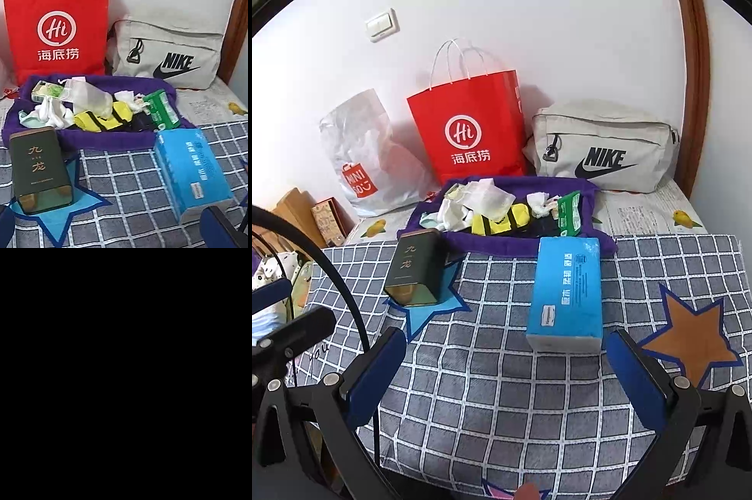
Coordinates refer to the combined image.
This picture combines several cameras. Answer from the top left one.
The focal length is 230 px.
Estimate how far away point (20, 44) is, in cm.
46.5
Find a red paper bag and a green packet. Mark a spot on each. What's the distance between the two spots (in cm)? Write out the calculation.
Red paper bag: at (57, 26), depth ≈ 44.7 cm
Green packet: at (161, 106), depth ≈ 49.2 cm
Difference in the image plane ≈ 28.8 cm
Depth difference = 49.2 − 44.7 = 4.5 cm
Distance = √(difference in the image plane² + depth difference²) = √(28.8² + 4.5²) = 29.1 cm
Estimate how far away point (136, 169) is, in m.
0.406
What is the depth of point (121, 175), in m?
0.394
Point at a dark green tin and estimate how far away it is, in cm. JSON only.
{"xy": [40, 169], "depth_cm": 31.3}
